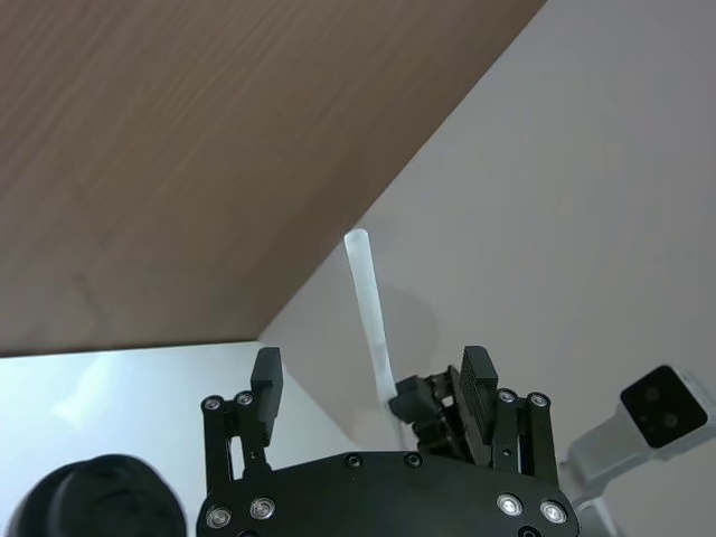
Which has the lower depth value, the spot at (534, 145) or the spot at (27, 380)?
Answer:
The spot at (27, 380)
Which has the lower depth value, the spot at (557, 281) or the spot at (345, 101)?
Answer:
The spot at (345, 101)
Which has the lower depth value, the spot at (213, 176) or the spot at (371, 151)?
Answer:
The spot at (213, 176)
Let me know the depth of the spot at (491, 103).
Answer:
24 in
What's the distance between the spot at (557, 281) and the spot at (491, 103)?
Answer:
10 in
